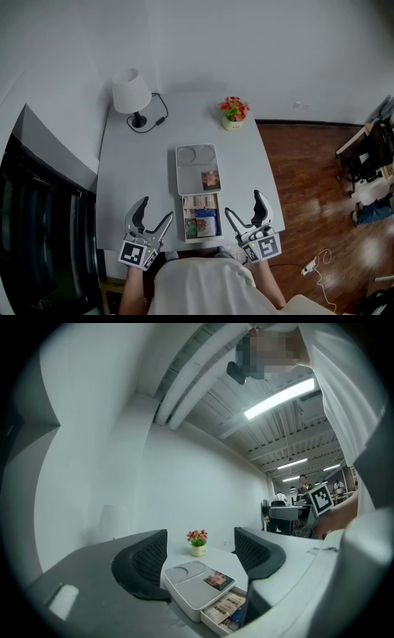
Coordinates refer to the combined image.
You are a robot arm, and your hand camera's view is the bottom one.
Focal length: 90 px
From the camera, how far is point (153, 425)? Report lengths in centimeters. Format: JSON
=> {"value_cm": 123}
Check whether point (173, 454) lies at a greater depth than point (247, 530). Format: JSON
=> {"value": true}
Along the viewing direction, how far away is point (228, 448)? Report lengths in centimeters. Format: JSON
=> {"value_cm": 230}
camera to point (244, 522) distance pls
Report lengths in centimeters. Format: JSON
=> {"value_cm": 214}
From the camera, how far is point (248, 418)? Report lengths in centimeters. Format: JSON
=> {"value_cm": 122}
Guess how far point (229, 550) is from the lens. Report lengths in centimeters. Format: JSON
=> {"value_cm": 159}
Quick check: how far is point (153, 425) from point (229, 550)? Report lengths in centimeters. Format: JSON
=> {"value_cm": 269}
